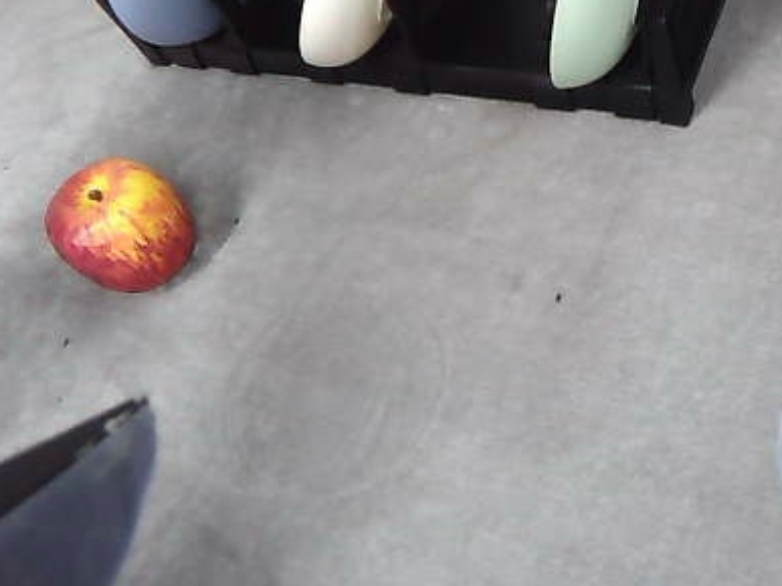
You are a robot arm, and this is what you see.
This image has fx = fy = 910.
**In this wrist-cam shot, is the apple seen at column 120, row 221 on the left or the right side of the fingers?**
Left

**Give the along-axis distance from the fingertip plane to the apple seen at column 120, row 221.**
0.351 m

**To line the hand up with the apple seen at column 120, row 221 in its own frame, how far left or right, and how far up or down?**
Left: 0.199 m and down: 0.093 m

